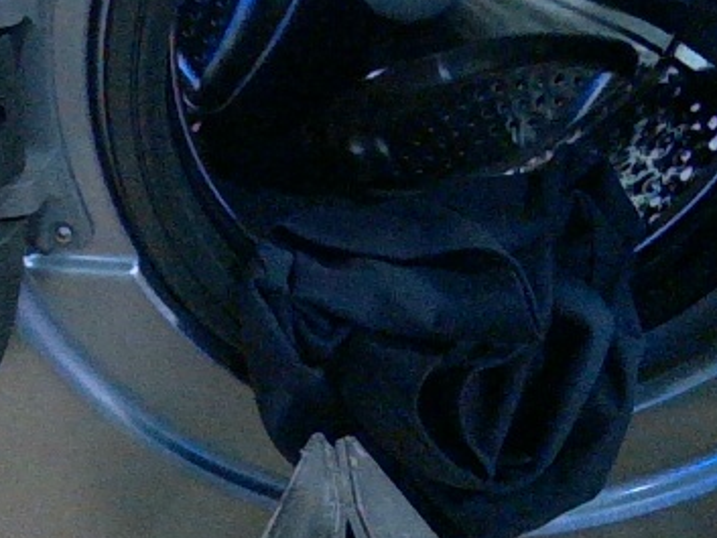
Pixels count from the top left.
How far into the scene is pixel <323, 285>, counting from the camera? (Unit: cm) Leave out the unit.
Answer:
42.8
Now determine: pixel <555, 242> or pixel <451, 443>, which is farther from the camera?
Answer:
pixel <555, 242>
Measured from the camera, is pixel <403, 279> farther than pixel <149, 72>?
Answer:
Yep.
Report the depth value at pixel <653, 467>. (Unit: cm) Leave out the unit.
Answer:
52.0
